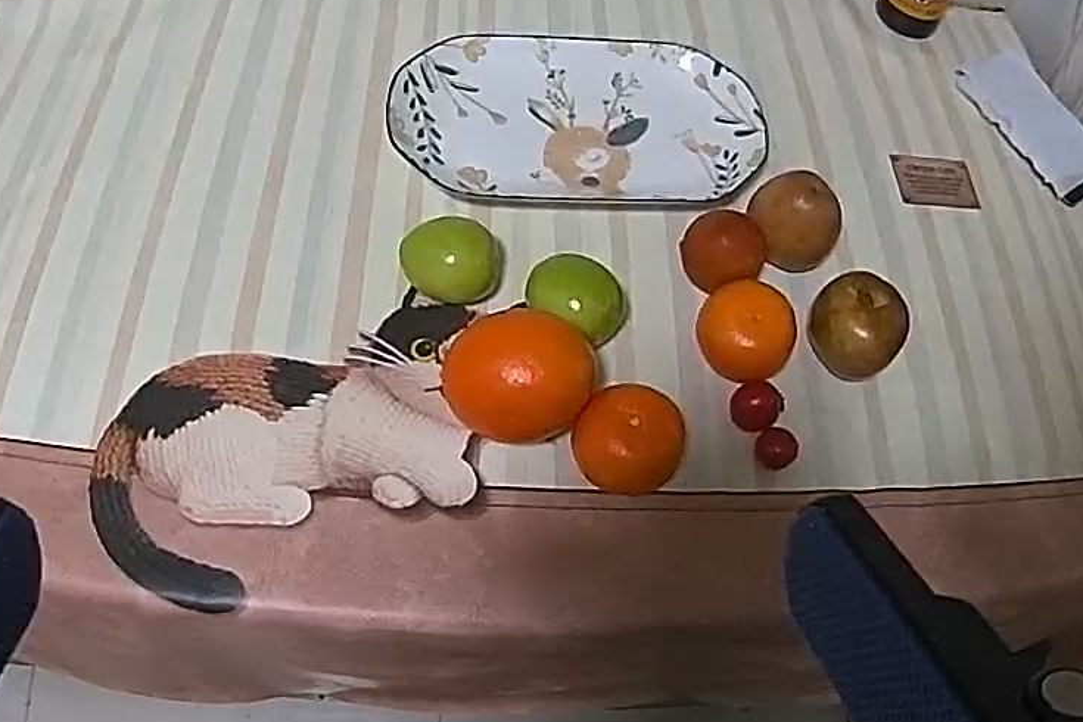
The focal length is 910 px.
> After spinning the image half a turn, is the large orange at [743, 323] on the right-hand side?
no
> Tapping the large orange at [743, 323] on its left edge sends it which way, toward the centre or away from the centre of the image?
away from the centre
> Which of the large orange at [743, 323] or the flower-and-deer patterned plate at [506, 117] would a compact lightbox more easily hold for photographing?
the large orange
